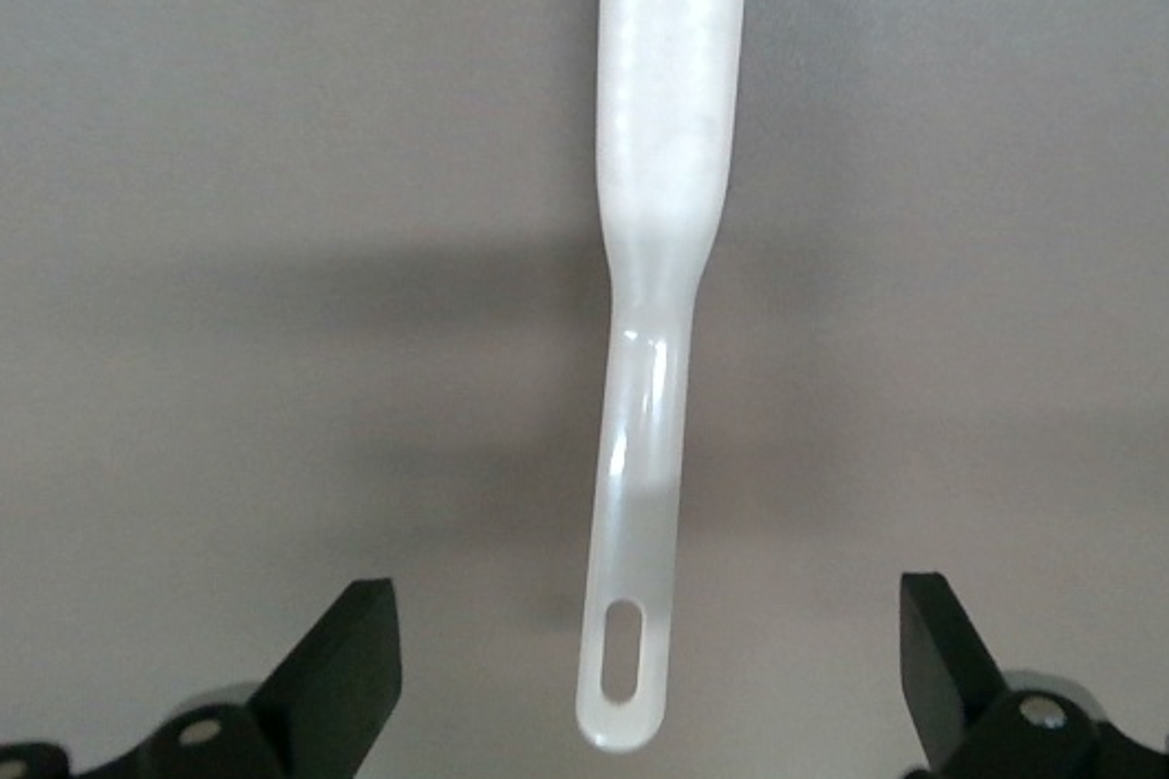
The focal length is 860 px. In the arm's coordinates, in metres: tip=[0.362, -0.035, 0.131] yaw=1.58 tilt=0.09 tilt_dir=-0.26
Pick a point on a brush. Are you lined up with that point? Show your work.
Brush: at (669, 80)
Where the gripper would land: (674, 424)
Error right in the image ≈ 0.001 m
Error up in the image ≈ 0.098 m
Image right, in the arm's axes = (cos(yaw), sin(yaw)) = (cos(1.58), sin(1.58)) = (-0.009, 1.000)
Image up, in the arm's axes = (-sin(yaw), cos(yaw)) = (-1.000, -0.009)
Move = error right · image right + error up · image up = 0.001 · (-0.009, 1.000) + 0.098 · (-1.000, -0.009) = (-0.098, 0.000) m
Goal = tip + move = (0.362, -0.035) + (-0.098, 0.000) = (0.264, -0.035) m
Distance to move = √((-0.098)² + 0.000²) = 0.098 m
Lined up (within 0.02 m)? 0.098 ≥ 0.02, so no
